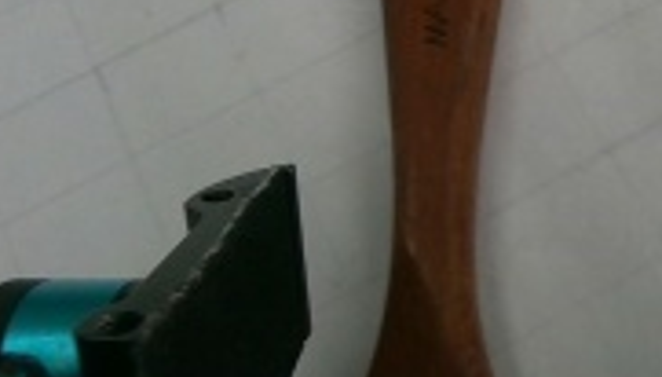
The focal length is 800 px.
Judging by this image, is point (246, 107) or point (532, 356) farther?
point (246, 107)

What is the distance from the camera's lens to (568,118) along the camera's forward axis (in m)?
0.13

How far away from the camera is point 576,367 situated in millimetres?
115

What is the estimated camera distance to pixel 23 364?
7.8 centimetres

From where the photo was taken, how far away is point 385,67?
129 mm

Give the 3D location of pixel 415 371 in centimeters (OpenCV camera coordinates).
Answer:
(1.1, 2.4, 10.5)

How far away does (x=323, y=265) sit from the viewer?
131 mm

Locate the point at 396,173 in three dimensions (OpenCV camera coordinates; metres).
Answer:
(0.010, -0.002, 0.121)

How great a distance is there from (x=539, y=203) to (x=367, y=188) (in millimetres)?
28

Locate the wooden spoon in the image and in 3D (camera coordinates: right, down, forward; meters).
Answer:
[440, 199], at (0.016, 0.002, 0.116)

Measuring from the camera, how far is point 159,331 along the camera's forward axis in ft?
0.22

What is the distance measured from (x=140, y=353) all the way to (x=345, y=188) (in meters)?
0.07

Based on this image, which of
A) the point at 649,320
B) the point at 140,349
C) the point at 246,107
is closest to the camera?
the point at 140,349

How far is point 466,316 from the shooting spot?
11.2 centimetres

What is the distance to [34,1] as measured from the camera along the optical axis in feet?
0.53

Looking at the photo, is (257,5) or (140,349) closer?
(140,349)

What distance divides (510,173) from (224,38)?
0.188ft
